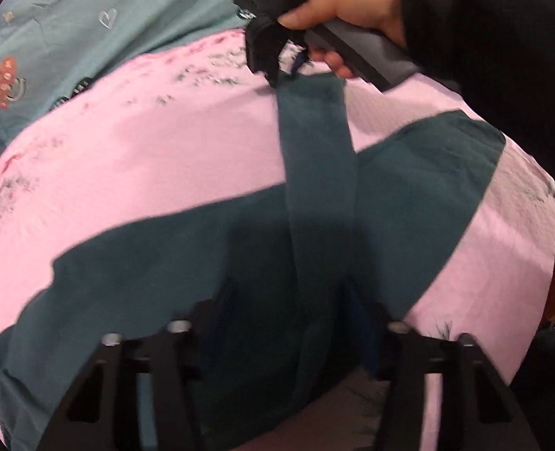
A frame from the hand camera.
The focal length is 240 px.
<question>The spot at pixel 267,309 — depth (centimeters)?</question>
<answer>11.9 centimeters</answer>
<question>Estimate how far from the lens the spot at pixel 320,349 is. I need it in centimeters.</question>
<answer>10.5 centimeters</answer>
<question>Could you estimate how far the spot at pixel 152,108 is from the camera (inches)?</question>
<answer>11.5 inches</answer>
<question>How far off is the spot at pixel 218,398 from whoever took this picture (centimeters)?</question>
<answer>9.4 centimeters</answer>
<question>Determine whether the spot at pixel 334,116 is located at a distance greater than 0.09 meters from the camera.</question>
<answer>yes</answer>
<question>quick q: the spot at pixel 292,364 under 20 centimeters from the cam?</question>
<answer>yes</answer>
